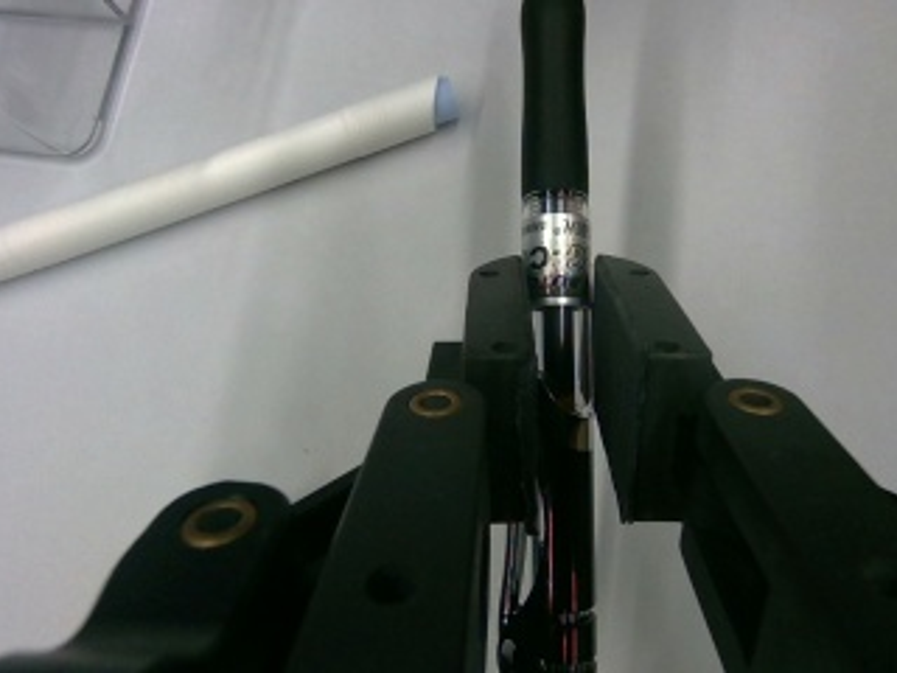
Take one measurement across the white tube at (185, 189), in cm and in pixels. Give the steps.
Actual span ≈ 1.1 cm
Edges: (178, 168), (194, 213)
Span in the image = √((194 - 178)² + (213 - 168)²) = 48 px
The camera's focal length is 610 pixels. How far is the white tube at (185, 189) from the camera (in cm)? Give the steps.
Depth = focal length · actual span / span in the image = 610 · 1.1 / 48 = 14.0 cm
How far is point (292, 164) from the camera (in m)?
0.152
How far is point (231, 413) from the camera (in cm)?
15.0
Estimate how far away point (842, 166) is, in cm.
14.6
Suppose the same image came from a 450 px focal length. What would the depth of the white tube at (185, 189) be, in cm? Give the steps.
Depth = focal length · actual span / span in the image = 450 · 1.1 / 48 = 10.3 cm
